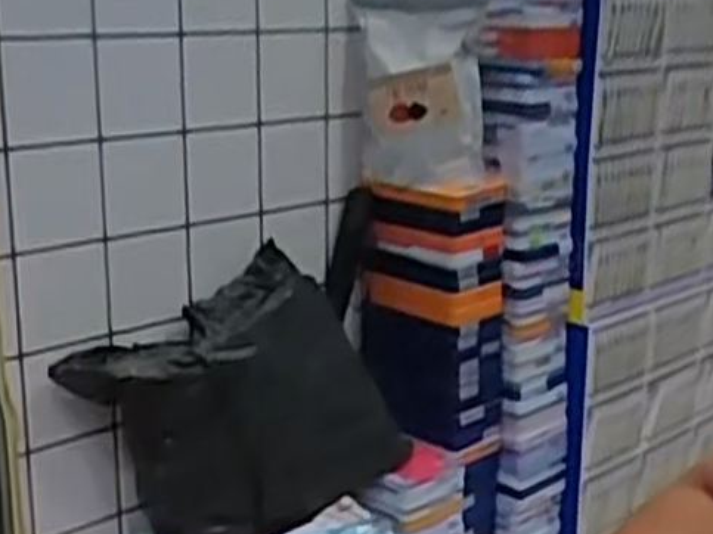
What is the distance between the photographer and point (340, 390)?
1323 mm

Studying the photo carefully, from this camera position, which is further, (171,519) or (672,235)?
(672,235)

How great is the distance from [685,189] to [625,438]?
0.372 meters

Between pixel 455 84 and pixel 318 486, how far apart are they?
1.650 ft

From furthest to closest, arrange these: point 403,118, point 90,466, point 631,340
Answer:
1. point 631,340
2. point 403,118
3. point 90,466

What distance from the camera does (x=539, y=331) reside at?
1522mm

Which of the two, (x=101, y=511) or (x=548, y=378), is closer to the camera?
(x=101, y=511)

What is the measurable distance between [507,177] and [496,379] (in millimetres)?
261

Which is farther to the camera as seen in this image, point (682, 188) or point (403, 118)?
point (682, 188)

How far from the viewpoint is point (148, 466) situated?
1259mm

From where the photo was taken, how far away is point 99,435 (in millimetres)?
1243

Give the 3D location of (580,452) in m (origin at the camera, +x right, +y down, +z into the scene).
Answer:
(0.306, 0.253, 1.590)

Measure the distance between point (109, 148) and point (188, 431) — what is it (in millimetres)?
320

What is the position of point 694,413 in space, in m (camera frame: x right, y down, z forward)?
(0.520, 0.226, 1.788)

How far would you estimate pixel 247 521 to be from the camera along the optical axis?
50.61 inches

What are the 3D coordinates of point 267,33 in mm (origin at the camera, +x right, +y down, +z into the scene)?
(-104, -276, 1402)

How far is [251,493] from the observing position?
4.444 ft

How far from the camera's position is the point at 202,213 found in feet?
4.496

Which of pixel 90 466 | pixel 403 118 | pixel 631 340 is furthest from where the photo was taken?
pixel 631 340

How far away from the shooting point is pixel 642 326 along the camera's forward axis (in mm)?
1631

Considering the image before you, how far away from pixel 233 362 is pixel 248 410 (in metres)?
0.089

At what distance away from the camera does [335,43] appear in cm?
147.0

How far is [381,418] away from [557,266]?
309 mm
